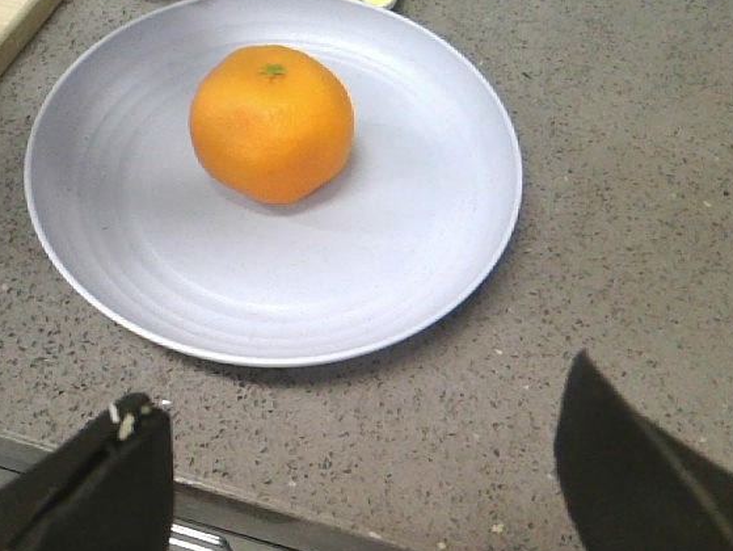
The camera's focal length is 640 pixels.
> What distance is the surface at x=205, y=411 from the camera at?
26.3 cm
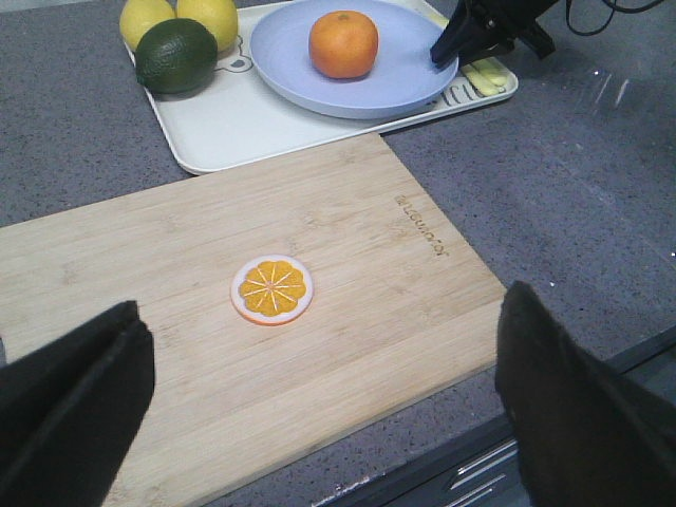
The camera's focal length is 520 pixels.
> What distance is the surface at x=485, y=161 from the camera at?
49.1 cm
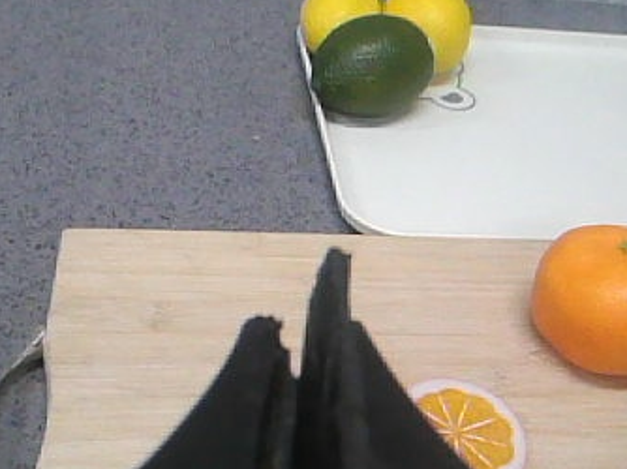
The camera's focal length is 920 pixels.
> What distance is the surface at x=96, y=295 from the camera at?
42.5 cm
